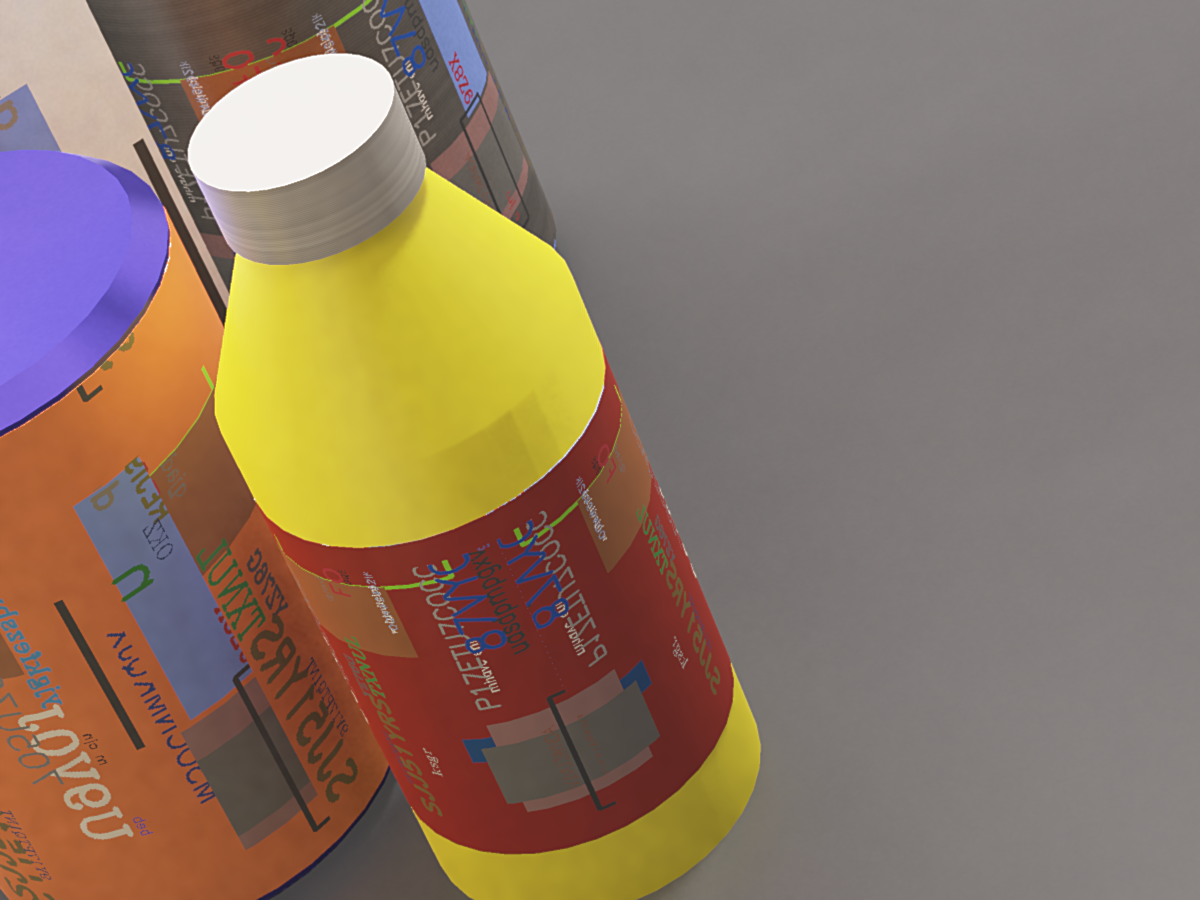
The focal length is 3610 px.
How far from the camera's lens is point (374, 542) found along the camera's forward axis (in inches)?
19.94

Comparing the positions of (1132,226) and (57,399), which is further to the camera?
(1132,226)

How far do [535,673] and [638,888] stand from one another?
0.048m

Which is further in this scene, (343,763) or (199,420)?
(343,763)

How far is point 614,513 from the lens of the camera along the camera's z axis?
0.520 m

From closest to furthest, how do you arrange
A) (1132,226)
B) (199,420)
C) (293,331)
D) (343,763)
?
(293,331), (199,420), (343,763), (1132,226)

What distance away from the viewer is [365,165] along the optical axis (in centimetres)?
48.4

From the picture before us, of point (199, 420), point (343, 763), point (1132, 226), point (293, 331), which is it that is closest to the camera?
point (293, 331)

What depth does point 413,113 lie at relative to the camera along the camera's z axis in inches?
24.97

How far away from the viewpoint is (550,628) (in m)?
0.519

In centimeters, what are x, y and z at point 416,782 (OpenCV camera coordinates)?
(-2.8, 5.0, 54.7)

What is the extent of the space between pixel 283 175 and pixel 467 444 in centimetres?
4.6

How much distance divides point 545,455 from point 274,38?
13.8cm

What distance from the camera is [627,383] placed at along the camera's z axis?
650 millimetres

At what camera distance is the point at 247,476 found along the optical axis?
1.688ft

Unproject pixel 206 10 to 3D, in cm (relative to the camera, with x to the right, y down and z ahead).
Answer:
(-6.6, -7.4, 60.9)

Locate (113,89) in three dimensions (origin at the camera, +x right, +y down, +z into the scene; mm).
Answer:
(-82, -61, 606)

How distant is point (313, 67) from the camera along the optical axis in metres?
0.501

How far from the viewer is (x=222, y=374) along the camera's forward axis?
0.514 metres

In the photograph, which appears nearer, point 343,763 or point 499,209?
point 343,763

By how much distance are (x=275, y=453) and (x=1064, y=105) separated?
0.732 ft

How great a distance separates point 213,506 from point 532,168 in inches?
6.15

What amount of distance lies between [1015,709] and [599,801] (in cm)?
6.8
